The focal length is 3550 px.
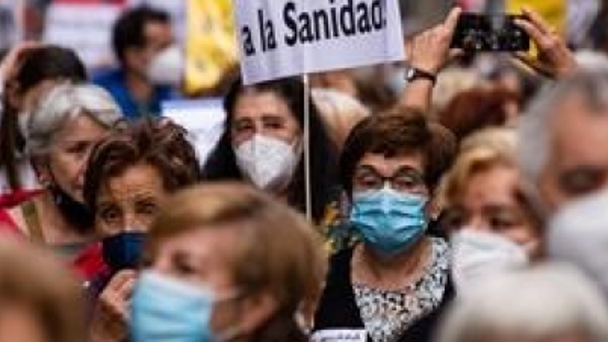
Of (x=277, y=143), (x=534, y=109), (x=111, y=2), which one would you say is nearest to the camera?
(x=534, y=109)

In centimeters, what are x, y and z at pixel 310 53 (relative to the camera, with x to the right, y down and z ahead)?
(2, -36, 1090)

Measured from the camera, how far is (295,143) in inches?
425

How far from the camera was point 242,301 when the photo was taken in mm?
6254

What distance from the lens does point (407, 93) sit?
408 inches

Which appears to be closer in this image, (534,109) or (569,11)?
(534,109)

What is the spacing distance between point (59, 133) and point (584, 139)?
5217mm

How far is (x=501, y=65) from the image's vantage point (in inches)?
748

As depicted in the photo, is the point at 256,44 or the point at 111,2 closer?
the point at 256,44

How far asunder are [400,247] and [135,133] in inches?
30.5

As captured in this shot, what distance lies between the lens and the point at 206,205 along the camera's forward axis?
6260 mm

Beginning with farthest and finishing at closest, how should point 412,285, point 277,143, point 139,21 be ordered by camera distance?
1. point 139,21
2. point 277,143
3. point 412,285

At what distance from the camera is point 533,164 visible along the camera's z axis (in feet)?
19.3

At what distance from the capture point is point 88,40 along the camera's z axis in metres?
19.3

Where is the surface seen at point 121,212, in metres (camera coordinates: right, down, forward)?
(-0.47, 0.11, 9.19)

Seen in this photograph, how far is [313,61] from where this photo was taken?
35.7ft

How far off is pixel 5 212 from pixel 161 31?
621 cm

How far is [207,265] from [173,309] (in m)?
0.13

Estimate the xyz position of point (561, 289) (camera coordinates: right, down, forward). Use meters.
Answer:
(0.38, 0.18, 5.29)

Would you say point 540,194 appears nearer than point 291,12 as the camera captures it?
Yes

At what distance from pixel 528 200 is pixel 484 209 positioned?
1.43 feet

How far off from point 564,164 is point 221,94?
8571 millimetres

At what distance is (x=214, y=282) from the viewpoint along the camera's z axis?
6.21m
